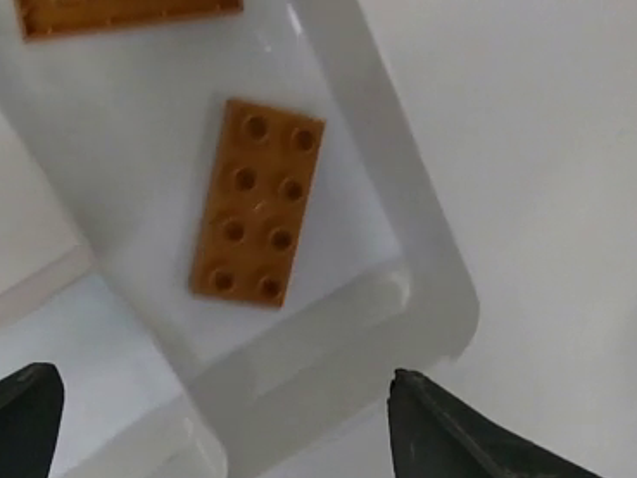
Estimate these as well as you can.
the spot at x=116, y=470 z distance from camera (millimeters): 220
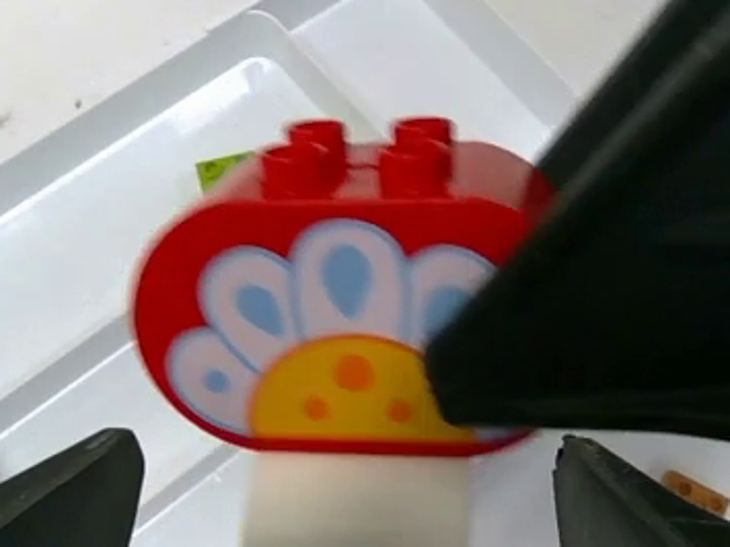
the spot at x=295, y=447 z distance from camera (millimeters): 115
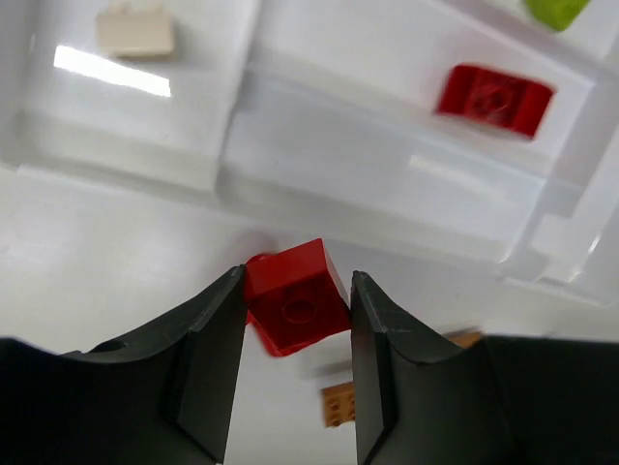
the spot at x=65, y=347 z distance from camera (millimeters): 255
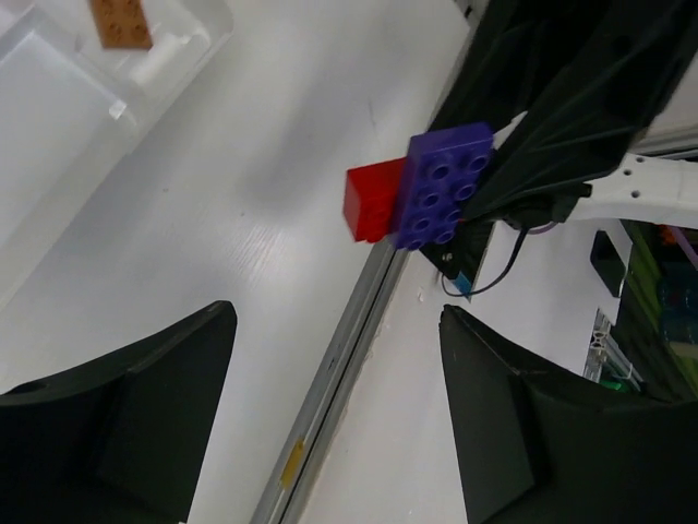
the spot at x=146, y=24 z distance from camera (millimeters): 294
